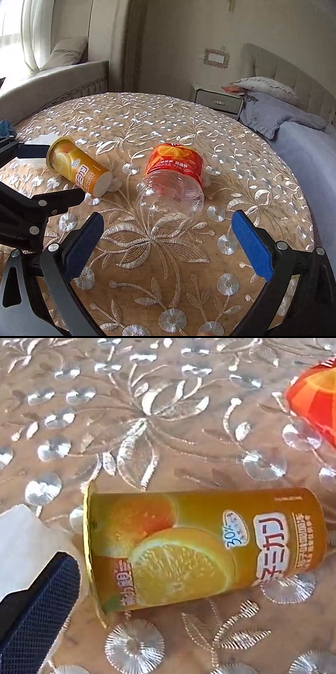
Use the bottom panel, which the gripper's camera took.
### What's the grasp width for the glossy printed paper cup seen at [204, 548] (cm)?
3.8 centimeters

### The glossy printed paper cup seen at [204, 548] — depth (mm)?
114 millimeters

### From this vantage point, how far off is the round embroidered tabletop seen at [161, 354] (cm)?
29.7 centimeters

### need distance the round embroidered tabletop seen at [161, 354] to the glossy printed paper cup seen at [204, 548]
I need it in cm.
22.5 centimeters

